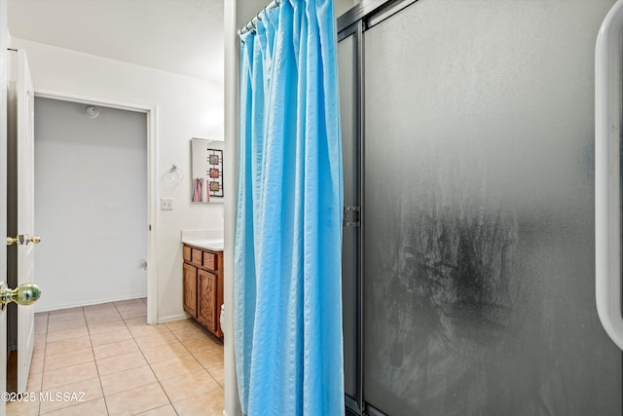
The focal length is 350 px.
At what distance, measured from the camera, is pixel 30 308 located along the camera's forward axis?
245 centimetres

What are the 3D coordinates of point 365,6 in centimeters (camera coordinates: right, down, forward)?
(20, -73, 127)

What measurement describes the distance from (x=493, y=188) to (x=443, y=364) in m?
0.52

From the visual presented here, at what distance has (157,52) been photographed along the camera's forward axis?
3029 millimetres

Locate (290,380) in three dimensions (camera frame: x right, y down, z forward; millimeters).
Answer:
(-73, 601, 1225)

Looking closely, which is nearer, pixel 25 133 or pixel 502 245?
pixel 502 245

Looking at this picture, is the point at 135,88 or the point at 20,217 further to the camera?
the point at 135,88

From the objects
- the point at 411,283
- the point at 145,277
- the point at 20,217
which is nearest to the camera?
the point at 411,283

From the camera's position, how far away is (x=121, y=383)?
7.16 ft

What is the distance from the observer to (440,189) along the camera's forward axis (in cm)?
104

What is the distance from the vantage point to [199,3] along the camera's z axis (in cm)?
233

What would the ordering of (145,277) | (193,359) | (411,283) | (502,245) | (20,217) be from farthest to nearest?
1. (145,277)
2. (193,359)
3. (20,217)
4. (411,283)
5. (502,245)

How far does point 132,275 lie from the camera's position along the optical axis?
4.19 metres

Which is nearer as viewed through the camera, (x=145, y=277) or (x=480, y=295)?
(x=480, y=295)

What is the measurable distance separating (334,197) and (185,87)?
9.61ft

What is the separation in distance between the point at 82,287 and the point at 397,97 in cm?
409

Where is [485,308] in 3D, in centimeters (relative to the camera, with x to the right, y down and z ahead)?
(46, 26, 92)

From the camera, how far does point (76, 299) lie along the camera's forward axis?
3828mm

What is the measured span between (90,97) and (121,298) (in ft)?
7.51

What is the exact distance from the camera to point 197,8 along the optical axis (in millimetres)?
2391

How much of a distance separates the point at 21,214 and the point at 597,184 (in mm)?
2594

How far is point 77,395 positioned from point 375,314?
1.91 metres

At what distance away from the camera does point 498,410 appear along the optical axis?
888 mm
